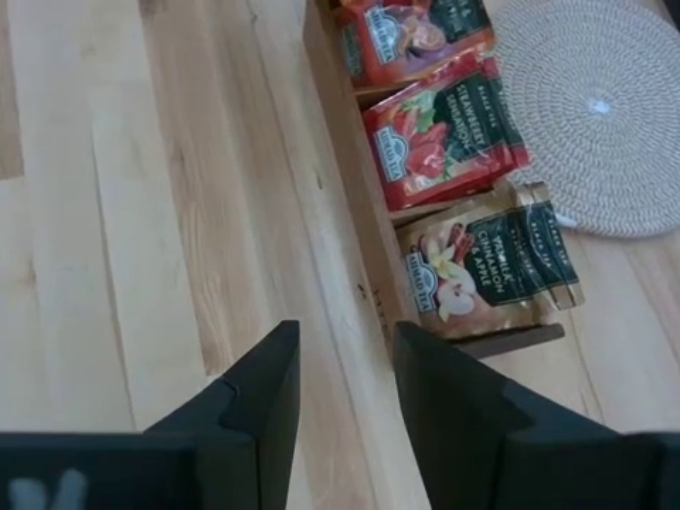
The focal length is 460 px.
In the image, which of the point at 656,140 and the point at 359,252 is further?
the point at 656,140

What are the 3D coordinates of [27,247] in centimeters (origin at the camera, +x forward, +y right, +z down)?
(26.1, -18.8, -0.5)

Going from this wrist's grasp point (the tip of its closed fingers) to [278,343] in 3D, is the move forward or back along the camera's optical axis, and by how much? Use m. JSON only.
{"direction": "back", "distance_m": 0.019}

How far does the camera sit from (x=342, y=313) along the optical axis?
281 millimetres

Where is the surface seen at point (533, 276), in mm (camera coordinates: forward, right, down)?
(234, 94, 11)

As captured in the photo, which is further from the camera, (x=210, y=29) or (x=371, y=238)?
(x=210, y=29)

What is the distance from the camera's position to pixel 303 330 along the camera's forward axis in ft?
0.903

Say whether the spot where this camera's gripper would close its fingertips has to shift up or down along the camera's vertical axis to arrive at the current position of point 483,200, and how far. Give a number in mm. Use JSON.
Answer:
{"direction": "up", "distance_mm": 46}

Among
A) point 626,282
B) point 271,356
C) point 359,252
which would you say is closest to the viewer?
point 271,356

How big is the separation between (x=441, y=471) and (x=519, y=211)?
18.6 cm

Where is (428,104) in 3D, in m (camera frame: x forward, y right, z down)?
(0.261, 0.049, -0.084)

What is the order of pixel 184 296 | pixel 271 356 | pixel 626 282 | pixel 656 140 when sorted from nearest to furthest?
1. pixel 271 356
2. pixel 184 296
3. pixel 626 282
4. pixel 656 140

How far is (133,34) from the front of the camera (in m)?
0.307

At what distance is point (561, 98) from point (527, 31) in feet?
0.188

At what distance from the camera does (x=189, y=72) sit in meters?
0.306

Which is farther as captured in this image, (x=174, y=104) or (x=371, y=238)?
(x=174, y=104)

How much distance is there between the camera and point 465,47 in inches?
10.32

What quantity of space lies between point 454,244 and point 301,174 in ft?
0.368

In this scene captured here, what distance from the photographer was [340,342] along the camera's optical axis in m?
0.277

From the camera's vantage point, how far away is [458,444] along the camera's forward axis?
73mm

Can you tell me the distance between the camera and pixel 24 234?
262mm

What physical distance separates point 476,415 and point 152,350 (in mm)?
232

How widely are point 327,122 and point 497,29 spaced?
150mm

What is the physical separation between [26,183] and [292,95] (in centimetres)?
18.0

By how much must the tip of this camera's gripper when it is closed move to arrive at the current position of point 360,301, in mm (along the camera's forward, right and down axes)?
(176, 10, 9)

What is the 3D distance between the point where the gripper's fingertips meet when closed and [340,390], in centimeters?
17.1

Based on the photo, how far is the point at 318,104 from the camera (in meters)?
0.315
